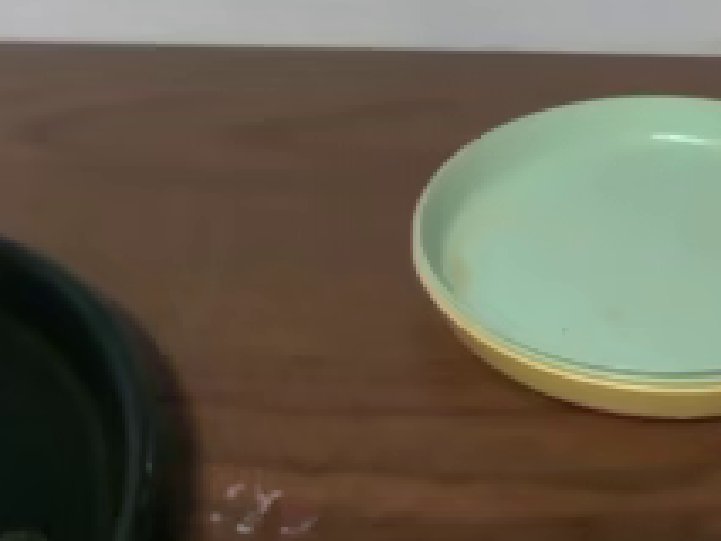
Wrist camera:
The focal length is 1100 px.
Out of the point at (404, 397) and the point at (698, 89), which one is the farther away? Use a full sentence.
Checking the point at (404, 397) against the point at (698, 89), the farther from the camera turns out to be the point at (698, 89).

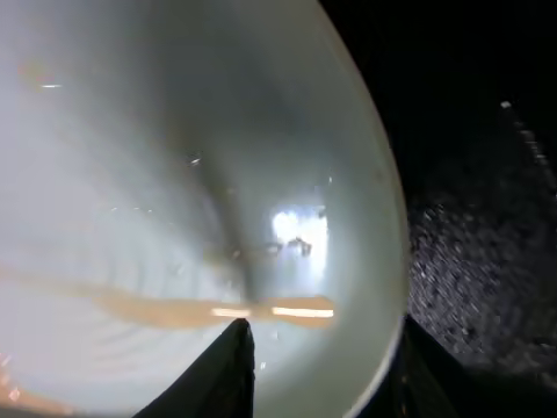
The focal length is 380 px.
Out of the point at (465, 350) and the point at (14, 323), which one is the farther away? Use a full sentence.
Checking the point at (465, 350) against the point at (14, 323), the farther from the camera turns out to be the point at (14, 323).

